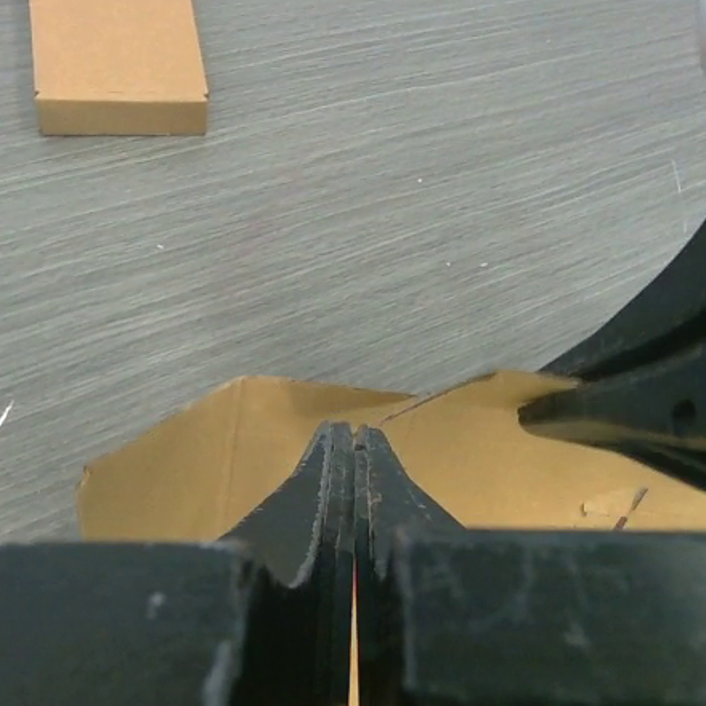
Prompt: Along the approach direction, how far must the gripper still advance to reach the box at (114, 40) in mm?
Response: 254 mm along the approach axis.

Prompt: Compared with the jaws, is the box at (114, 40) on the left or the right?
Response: Left, that's it.

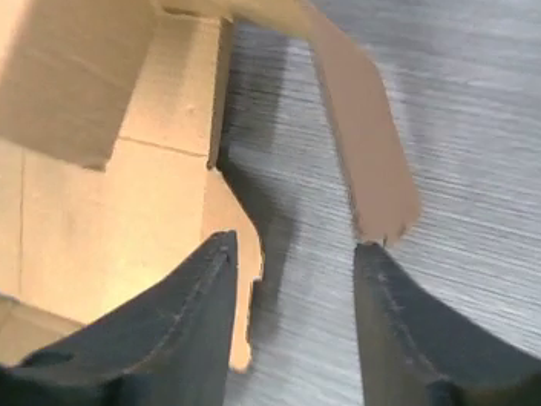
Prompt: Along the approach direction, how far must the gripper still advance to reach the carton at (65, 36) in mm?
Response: 47 mm along the approach axis.

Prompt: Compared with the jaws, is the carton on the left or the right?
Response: Left, that's it.

